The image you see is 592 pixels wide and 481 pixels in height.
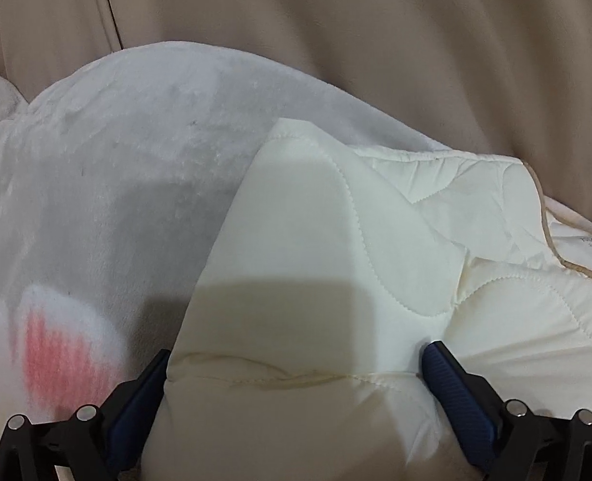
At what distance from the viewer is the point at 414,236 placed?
0.11 meters

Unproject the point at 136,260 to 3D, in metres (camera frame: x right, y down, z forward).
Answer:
(-0.068, 0.007, 0.113)

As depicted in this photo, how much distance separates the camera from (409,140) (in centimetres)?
17.8

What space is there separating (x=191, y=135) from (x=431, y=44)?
148mm

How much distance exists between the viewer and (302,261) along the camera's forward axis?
9.4 centimetres

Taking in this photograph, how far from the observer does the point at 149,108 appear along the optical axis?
0.14 metres

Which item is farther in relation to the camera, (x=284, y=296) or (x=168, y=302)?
(x=168, y=302)

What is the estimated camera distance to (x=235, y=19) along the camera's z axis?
16.1 cm

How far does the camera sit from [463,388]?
0.243ft

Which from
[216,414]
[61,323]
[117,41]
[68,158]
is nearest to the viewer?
[216,414]

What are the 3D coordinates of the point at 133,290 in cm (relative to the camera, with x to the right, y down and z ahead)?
(-6.7, 2.0, 10.8)

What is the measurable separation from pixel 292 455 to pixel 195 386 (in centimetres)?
3.6

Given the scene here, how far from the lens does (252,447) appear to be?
0.213 ft

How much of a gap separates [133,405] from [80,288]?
0.06 m

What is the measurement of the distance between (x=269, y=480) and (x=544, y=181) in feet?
0.84

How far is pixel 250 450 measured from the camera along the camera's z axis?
0.210 ft

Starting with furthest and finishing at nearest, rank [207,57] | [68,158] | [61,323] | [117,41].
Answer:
[117,41], [207,57], [68,158], [61,323]

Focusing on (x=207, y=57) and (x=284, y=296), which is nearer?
(x=284, y=296)

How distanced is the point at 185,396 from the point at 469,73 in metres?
0.22

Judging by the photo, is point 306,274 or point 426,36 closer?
point 306,274

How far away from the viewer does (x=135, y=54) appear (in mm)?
157

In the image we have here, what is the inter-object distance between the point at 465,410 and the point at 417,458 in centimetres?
2.2

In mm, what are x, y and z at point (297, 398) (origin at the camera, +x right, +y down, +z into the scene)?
(0, 47, 79)
